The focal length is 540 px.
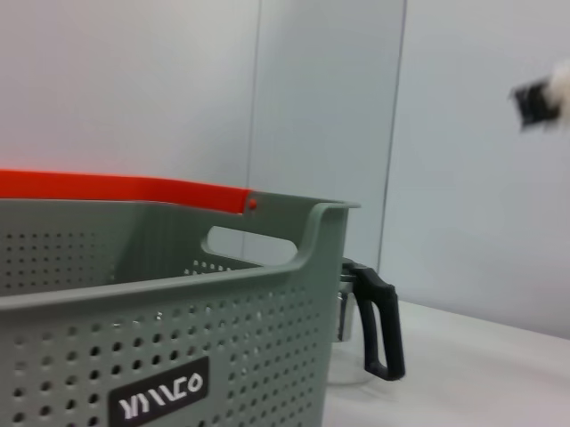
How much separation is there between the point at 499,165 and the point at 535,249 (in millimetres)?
141

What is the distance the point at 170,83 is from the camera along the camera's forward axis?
1.839 feet

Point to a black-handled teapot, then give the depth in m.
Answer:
(366, 317), 0.543 m

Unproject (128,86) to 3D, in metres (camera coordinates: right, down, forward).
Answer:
(-0.144, -0.126, 0.523)

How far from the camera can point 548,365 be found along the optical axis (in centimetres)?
67.7

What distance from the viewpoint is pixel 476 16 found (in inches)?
34.33

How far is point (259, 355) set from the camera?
31.1 centimetres

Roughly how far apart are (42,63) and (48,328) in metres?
0.316

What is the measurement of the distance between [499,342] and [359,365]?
0.263 metres

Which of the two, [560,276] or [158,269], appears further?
[560,276]

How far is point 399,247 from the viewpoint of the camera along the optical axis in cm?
96.6

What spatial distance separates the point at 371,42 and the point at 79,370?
2.477ft

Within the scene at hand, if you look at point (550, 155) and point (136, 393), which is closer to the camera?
point (136, 393)

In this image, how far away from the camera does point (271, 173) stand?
27.81 inches

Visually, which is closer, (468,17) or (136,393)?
(136,393)

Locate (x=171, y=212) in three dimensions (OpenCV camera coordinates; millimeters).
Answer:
(-103, -5, 520)

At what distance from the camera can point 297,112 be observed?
2.404 ft

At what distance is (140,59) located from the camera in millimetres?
529
